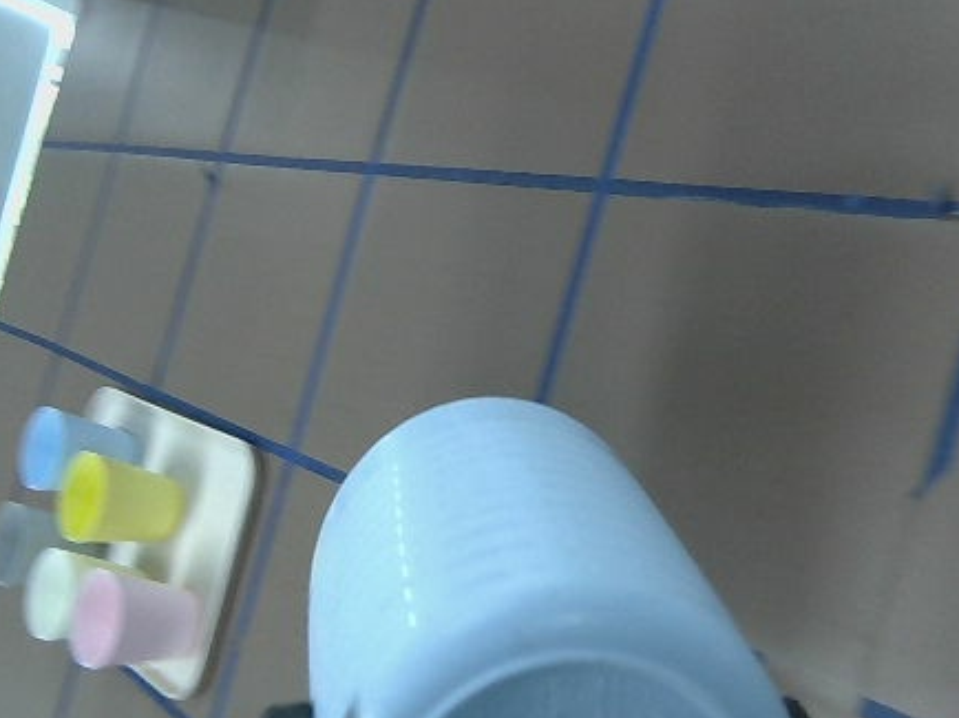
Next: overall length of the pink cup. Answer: 97 mm
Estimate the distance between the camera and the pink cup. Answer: 795 mm
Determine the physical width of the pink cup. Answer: 64 mm
